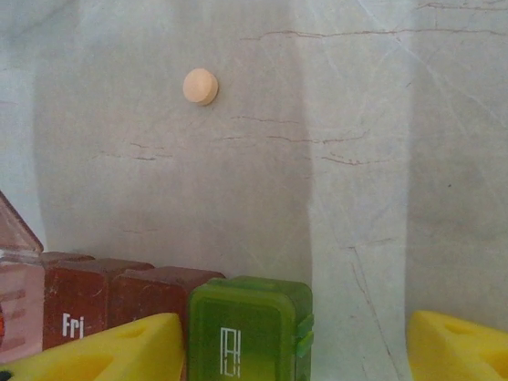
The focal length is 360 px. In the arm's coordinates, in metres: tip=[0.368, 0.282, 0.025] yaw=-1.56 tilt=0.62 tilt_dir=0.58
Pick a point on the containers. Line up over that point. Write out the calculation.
Containers: pixel (164, 292)
Spot straight below the gripper: (293, 332)
Gap right in the picture: about -0.031 m
Gap up in the picture: about 0.011 m
Picture right, in the arm's axes = (cos(yaw), sin(yaw)) = (cos(-1.56), sin(-1.56)) = (0.011, -1.000)
Picture up, in the arm's axes = (-sin(yaw), cos(yaw)) = (1.000, 0.011)
Move = gap right * picture right + gap up * picture up = -0.031 * (0.011, -1.000) + 0.011 * (1.000, 0.011) = (0.011, 0.031) m
Target = tip + move = (0.368, 0.282) + (0.011, 0.031) = (0.379, 0.313) m
Distance to move = sqrt(0.011^2 + 0.031^2) = 0.033 m
Lined up already (within 0.02 m)? 0.033 >= 0.02, so no
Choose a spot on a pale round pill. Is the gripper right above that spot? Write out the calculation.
Pale round pill: pixel (201, 87)
Spot straight below the gripper: (293, 332)
Gap right in the picture: about -0.034 m
Gap up in the picture: about 0.073 m
Picture right, in the arm's axes = (cos(yaw), sin(yaw)) = (cos(-1.56), sin(-1.56)) = (0.011, -1.000)
Picture up, in the arm's axes = (-sin(yaw), cos(yaw)) = (1.000, 0.011)
Move = gap right * picture right + gap up * picture up = -0.034 * (0.011, -1.000) + 0.073 * (1.000, 0.011) = (0.073, 0.035) m
Target = tip + move = (0.368, 0.282) + (0.073, 0.035) = (0.441, 0.317) m
Distance to move = sqrt(0.073^2 + 0.035^2) = 0.081 m
Lined up (within 0.02 m)? 0.081 >= 0.02, so no
